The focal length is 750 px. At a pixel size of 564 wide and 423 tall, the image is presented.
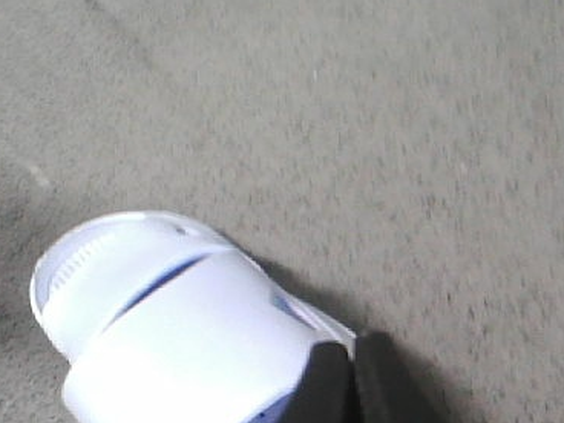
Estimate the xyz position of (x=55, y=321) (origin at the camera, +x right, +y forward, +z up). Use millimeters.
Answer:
(-117, 408, -57)

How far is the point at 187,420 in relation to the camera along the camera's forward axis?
26.3 centimetres

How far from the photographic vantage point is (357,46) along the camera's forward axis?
49.2cm

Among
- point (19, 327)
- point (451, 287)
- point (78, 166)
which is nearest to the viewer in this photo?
point (451, 287)

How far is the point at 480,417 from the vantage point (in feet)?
0.985

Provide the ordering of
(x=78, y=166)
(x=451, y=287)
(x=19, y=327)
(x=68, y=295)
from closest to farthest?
1. (x=451, y=287)
2. (x=68, y=295)
3. (x=19, y=327)
4. (x=78, y=166)

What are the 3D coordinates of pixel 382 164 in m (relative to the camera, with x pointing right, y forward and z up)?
(0.056, 0.416, 0.026)

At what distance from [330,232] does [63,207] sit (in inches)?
9.53

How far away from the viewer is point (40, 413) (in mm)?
445

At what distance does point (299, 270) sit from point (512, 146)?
12.9 cm

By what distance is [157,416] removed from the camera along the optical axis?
0.269 metres

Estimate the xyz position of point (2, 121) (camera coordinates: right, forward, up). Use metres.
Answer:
(-0.250, 0.707, 0.081)

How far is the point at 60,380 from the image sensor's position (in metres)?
0.452

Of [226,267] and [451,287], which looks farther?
[451,287]

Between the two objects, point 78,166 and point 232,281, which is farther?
point 78,166

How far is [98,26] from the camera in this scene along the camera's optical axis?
0.724 meters

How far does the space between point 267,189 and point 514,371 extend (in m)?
0.201

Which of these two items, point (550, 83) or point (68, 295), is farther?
point (68, 295)

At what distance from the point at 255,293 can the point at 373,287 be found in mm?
88

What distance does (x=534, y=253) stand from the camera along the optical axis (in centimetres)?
33.0

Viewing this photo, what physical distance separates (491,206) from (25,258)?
342mm

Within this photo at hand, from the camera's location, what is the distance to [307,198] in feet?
1.417

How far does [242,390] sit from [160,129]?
330mm
